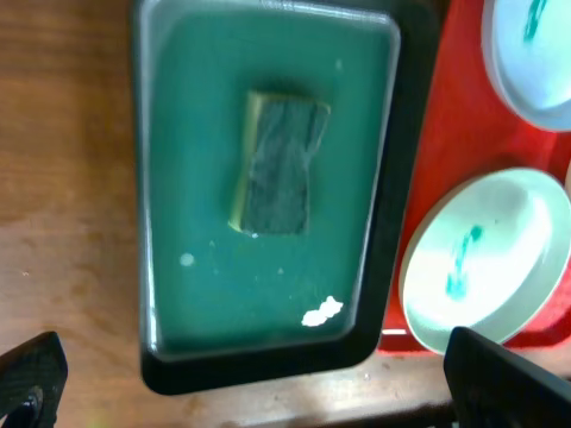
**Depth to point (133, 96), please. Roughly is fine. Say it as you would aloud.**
two hundred twenty-nine millimetres

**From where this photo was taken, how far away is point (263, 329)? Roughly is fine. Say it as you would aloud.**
three hundred seventeen millimetres

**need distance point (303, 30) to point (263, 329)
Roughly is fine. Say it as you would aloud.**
two hundred twenty-seven millimetres

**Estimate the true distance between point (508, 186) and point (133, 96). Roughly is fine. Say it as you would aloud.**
three hundred twenty-three millimetres

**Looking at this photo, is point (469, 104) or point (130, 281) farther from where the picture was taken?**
point (469, 104)

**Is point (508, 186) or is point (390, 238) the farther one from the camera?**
point (508, 186)

